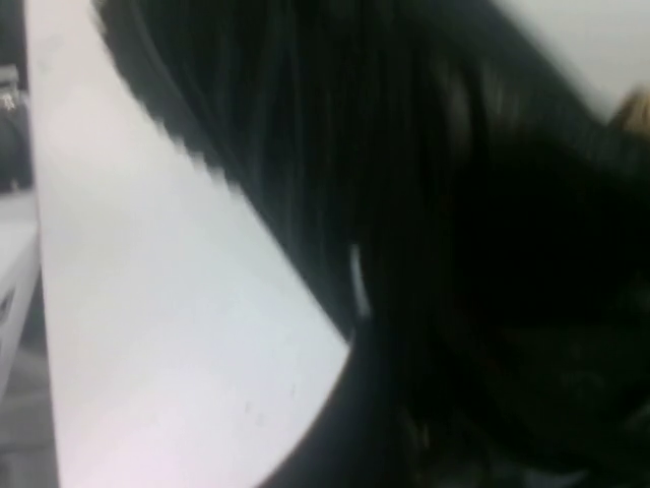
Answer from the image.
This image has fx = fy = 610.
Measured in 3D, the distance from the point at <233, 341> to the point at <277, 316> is 0.034 m.
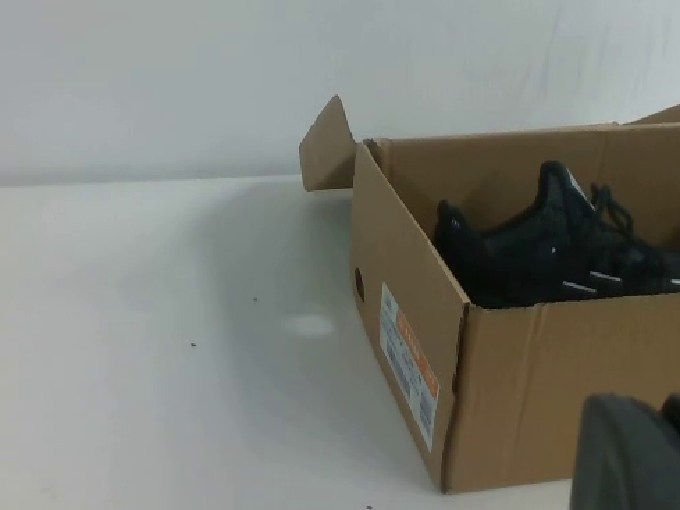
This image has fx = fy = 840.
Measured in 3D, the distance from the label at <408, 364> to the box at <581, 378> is 0.102 m.
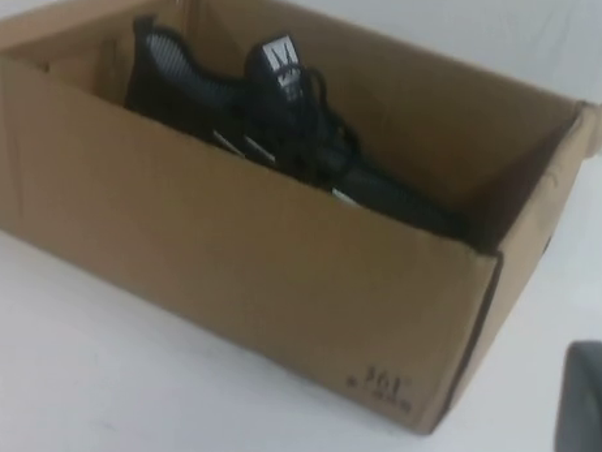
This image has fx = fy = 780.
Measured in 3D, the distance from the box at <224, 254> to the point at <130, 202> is 0.062 m.
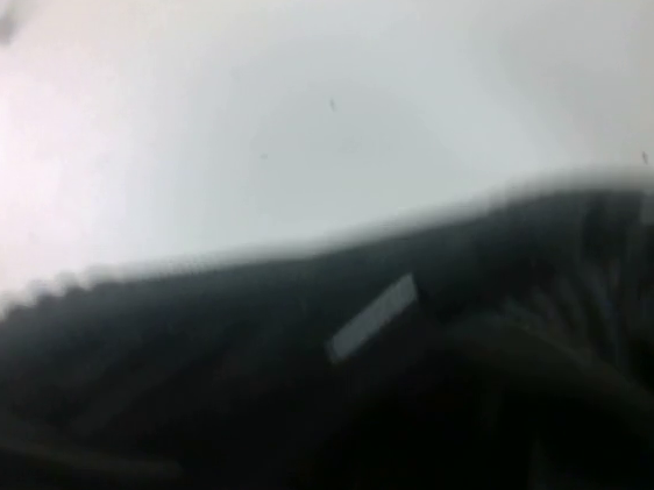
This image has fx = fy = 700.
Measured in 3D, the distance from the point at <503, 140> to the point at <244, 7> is 0.200 m.
